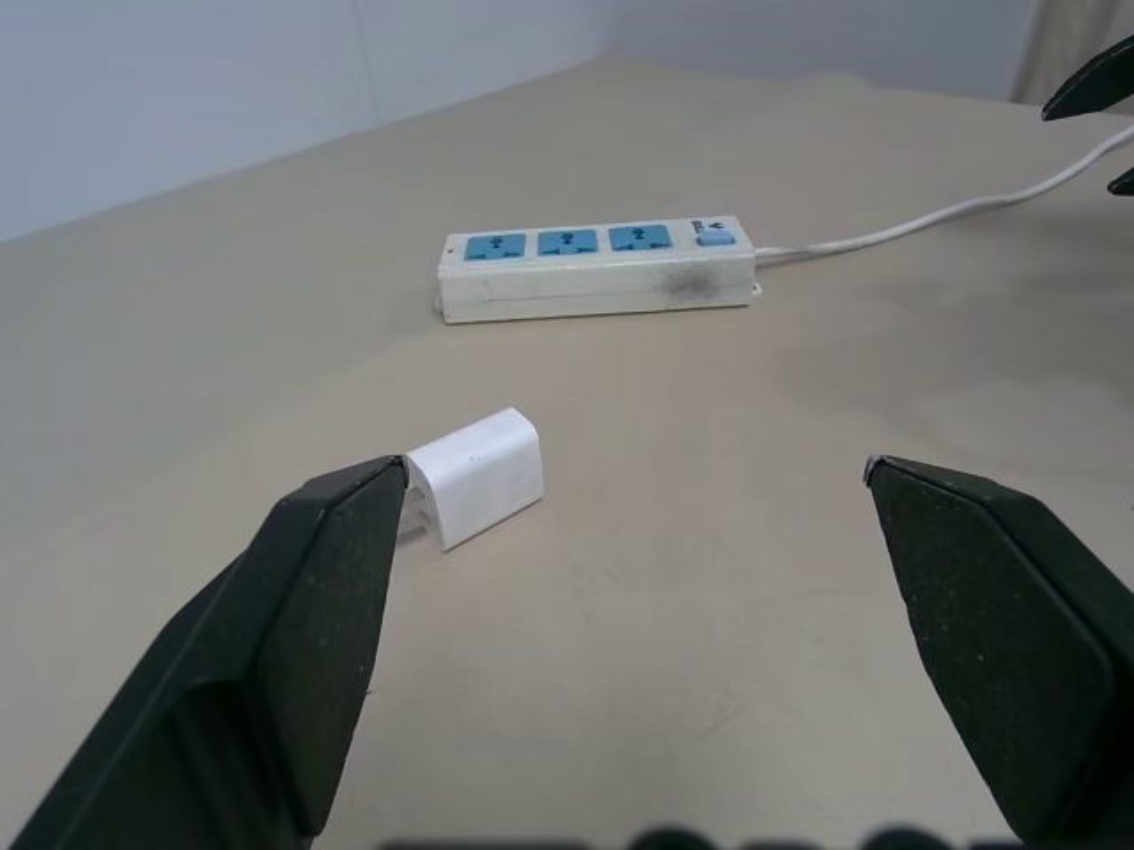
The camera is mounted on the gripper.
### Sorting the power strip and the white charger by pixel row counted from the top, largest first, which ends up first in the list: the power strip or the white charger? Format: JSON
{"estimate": "the white charger"}

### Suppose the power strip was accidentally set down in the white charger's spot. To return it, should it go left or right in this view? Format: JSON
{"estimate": "right"}

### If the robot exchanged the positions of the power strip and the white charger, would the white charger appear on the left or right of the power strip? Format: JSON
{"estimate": "right"}

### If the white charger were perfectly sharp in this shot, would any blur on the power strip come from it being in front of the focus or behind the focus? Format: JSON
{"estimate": "behind the focus"}

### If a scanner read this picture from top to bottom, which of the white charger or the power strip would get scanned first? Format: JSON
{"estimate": "the power strip"}

